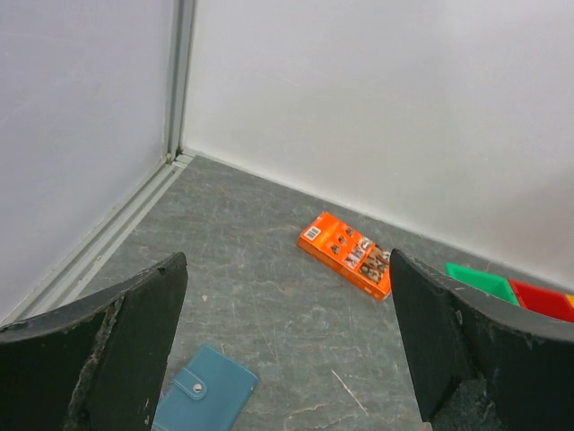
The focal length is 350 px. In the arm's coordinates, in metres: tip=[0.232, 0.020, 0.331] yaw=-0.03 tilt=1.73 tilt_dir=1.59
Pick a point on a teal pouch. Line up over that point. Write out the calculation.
Teal pouch: pixel (206, 399)
Where the gripper would land: below the image
Error right in the image: about -0.005 m
Error up in the image: about 0.064 m
Image right, in the arm's axes = (cos(yaw), sin(yaw)) = (cos(-0.03), sin(-0.03)) = (1.000, -0.030)
Image up, in the arm's axes = (-sin(yaw), cos(yaw)) = (0.030, 1.000)
Move = error right * image right + error up * image up = -0.005 * (1.000, -0.030) + 0.064 * (0.030, 1.000) = (-0.003, 0.064) m
Goal = tip + move = (0.232, 0.020) + (-0.003, 0.064) = (0.229, 0.084) m
Distance to move = sqrt((-0.003)^2 + 0.064^2) = 0.064 m
Lined up to begin with (within 0.02 m)? 0.064 >= 0.02, so no
